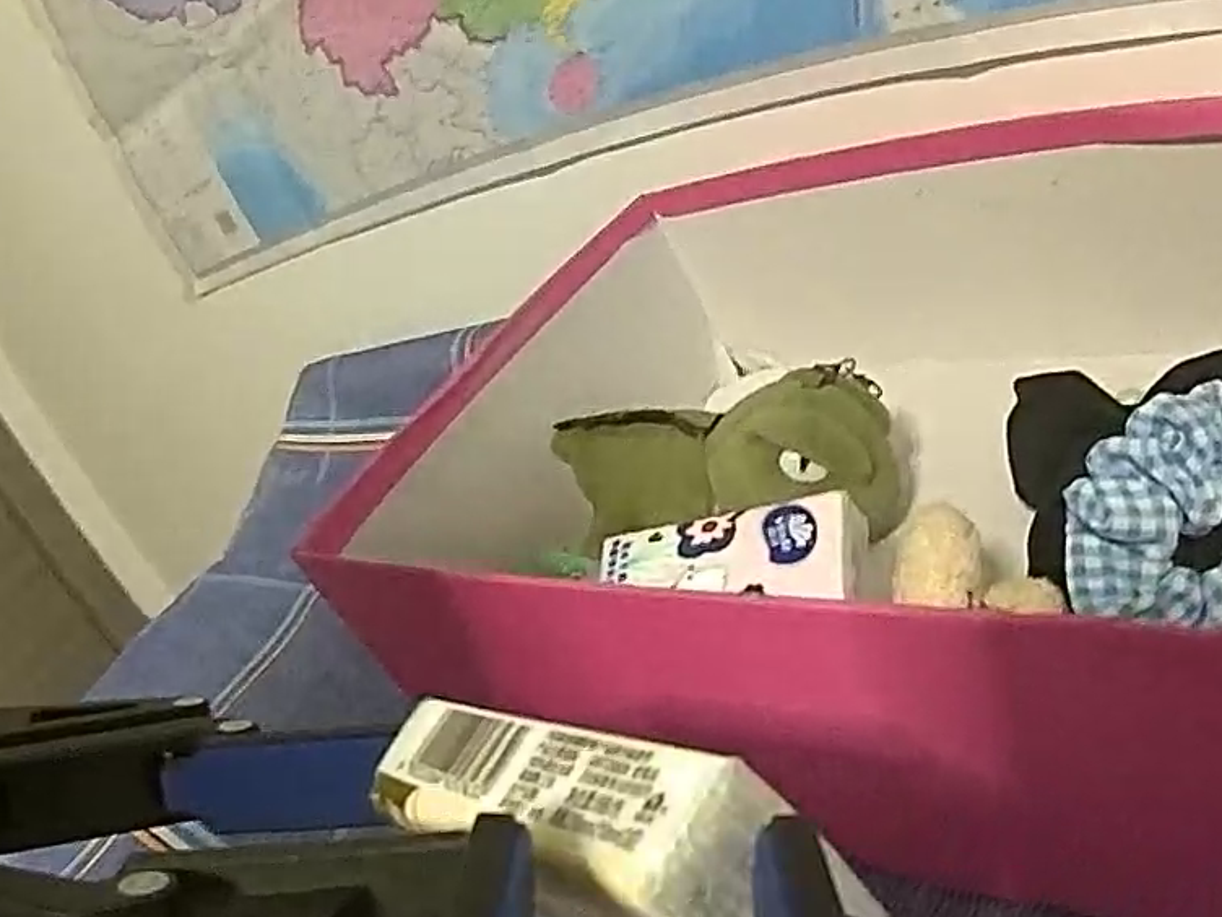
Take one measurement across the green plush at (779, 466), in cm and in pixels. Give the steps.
Real span ≈ 11.0 cm
Edge pixels: (590, 508), (893, 441)
Span in pixels = √((893 − 590)² + (508 − 441)²) = 310 px
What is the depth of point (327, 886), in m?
0.121
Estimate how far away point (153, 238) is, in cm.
78.5
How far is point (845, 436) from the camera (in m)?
0.318
